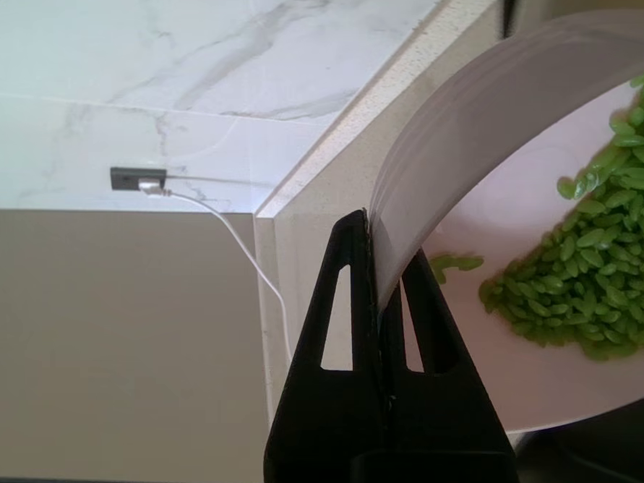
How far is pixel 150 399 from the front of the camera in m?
0.892

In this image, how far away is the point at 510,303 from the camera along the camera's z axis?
0.553ft

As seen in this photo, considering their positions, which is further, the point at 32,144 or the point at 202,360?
the point at 202,360

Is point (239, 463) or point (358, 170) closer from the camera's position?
point (358, 170)

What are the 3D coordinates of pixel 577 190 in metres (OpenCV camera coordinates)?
(0.085, -0.017, 0.156)

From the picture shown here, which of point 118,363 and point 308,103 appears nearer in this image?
point 308,103

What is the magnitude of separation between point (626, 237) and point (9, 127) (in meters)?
0.674

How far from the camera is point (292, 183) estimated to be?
849mm

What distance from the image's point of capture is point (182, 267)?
969mm

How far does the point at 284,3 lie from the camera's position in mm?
422

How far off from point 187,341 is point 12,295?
1.063 ft

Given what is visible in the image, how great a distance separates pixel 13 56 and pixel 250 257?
0.622m

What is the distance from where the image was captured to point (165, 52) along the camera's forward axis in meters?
0.474

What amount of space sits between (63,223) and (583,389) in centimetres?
95.1

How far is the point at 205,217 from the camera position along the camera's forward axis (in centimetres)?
100.9

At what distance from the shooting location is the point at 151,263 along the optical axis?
94.7 cm

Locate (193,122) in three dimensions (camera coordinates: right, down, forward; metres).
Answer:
(-0.166, -0.154, 0.614)

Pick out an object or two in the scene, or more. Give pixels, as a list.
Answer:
- pale-pink bowl (507,165)
